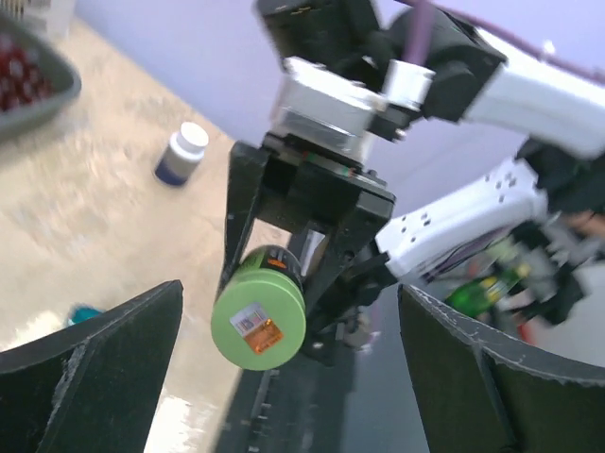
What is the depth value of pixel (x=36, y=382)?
about 6.8 cm
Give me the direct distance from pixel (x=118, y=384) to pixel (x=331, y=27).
about 22.3 cm
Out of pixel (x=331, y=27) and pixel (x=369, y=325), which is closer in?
pixel (x=331, y=27)
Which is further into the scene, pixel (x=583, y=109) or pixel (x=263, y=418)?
pixel (x=263, y=418)
